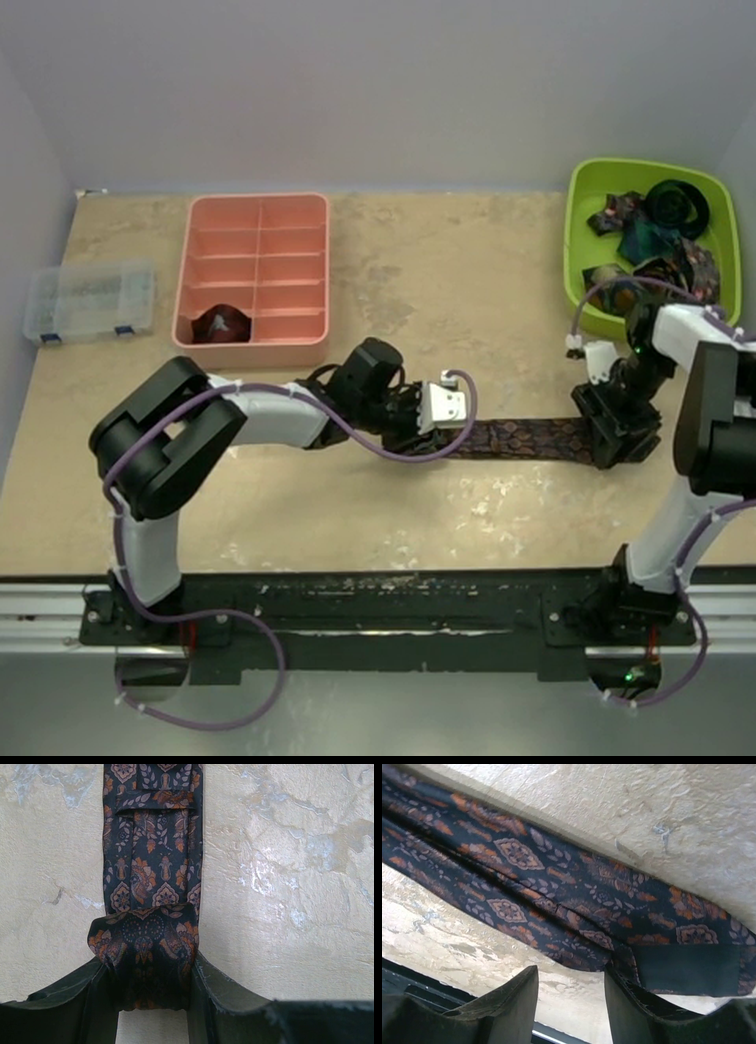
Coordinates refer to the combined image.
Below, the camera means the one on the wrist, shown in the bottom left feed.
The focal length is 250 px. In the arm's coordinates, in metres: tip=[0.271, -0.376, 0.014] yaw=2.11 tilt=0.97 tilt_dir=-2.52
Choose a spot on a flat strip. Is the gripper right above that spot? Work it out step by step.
Flat strip: at (152, 840)
Where the gripper would land: (154, 946)
Offset right in the image ~ -0.001 m
Offset up in the image ~ 0.064 m
Image right, in the arm's axes = (cos(yaw), sin(yaw)) = (cos(2.11), sin(2.11)) = (-0.513, 0.858)
Image up, in the arm's axes = (-sin(yaw), cos(yaw)) = (-0.858, -0.513)
Move = offset right * image right + offset up * image up = -0.001 * (-0.513, 0.858) + 0.064 * (-0.858, -0.513) = (-0.054, -0.034) m
Target = tip + move = (0.271, -0.376) + (-0.054, -0.034) = (0.217, -0.410) m
Distance to move = sqrt((-0.054)**2 + (-0.034)**2) = 0.064 m
Lined up (within 0.02 m)? 0.064 >= 0.02, so no
